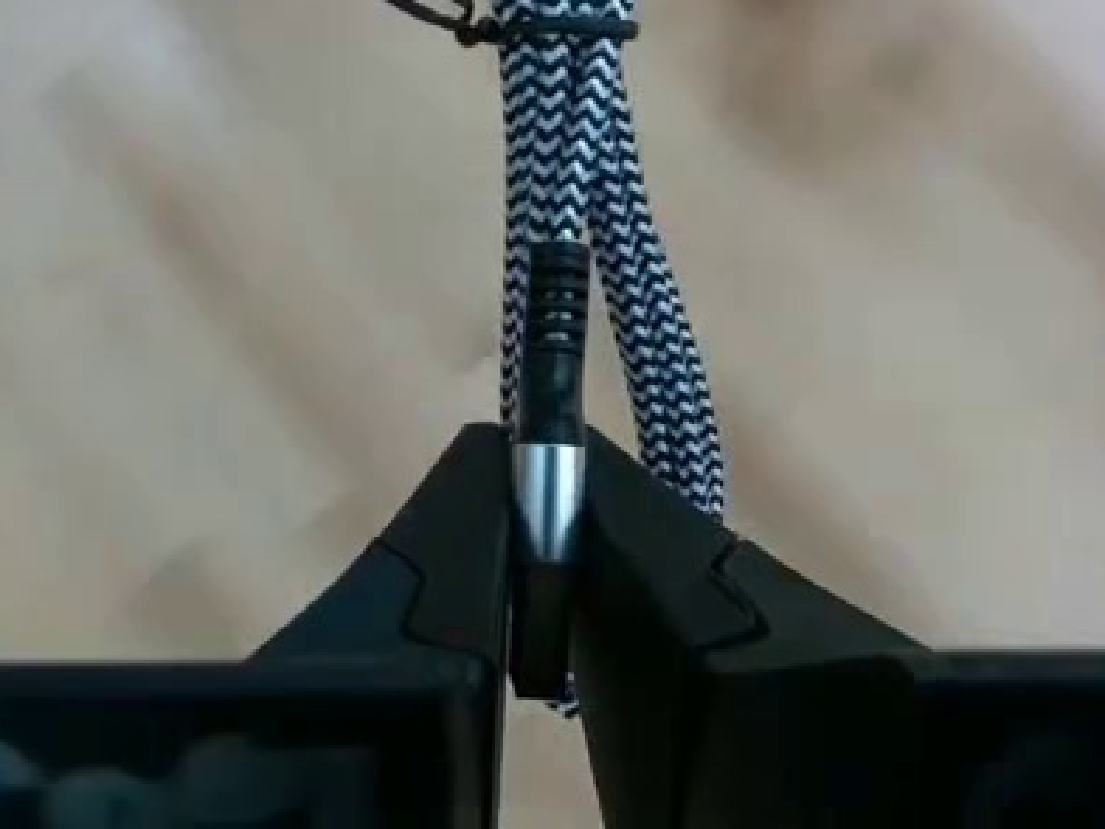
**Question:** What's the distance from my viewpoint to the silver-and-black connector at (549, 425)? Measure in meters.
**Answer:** It's 0.089 m away.

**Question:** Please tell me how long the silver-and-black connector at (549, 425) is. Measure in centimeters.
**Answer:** 4.5 cm, roughly.

